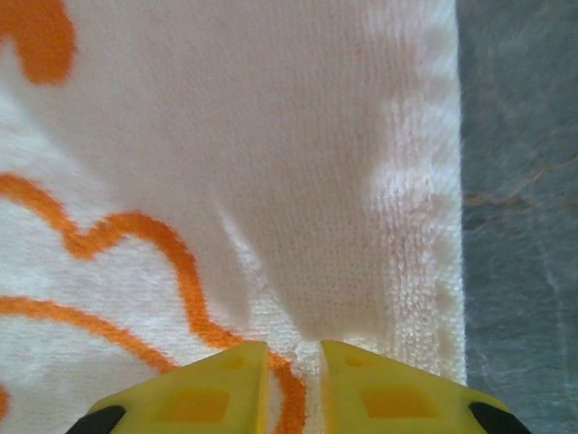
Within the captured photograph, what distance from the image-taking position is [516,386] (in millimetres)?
95

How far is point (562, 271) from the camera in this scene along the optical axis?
0.282ft

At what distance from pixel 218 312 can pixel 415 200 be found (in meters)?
0.06

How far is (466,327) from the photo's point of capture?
94mm

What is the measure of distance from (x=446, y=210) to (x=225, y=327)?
0.206 feet

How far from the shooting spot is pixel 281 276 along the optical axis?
4.01 inches

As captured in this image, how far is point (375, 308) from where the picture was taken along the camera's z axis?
9.8cm

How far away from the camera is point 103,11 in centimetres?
9.4

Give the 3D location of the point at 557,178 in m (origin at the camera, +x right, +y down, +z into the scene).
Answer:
(0.054, -0.008, 0.081)

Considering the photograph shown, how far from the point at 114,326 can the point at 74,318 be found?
1.3 centimetres

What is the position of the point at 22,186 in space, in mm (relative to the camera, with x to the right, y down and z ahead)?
(-73, -8, 112)

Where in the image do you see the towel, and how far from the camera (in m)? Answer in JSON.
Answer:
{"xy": [267, 136], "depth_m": 0.093}

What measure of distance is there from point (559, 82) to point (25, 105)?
12.3cm

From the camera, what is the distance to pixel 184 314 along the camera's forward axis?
4.37 inches

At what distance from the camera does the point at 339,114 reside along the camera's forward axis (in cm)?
8.8

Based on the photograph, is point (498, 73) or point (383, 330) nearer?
point (498, 73)
